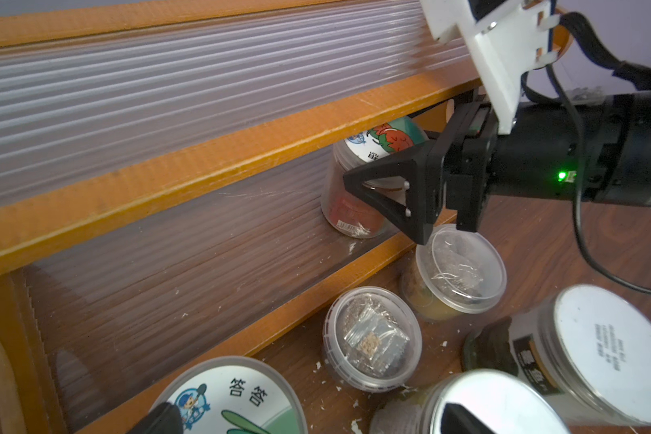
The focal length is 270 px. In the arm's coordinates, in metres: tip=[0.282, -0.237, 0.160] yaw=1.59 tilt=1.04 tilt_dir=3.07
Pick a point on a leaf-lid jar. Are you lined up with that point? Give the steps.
Leaf-lid jar: pixel (238, 414)
Spot straight below the gripper: (289, 411)
Offset right in the image ≈ -0.026 m
Offset up in the image ≈ -0.001 m
Image right, in the arm's axes = (cos(yaw), sin(yaw)) = (cos(1.59), sin(1.59)) = (-0.019, 1.000)
Image up, in the arm's axes = (-sin(yaw), cos(yaw)) = (-1.000, -0.019)
Move = offset right × image right + offset up × image up = -0.026 × (-0.019, 1.000) + (-0.001) × (-1.000, -0.019) = (0.001, -0.026) m
Target = tip + move = (0.282, -0.237) + (0.001, -0.026) = (0.283, -0.263) m
Length of the move = √(0.001² + (-0.026)²) = 0.026 m
Lined up (within 0.02 m)? 0.026 ≥ 0.02, so no
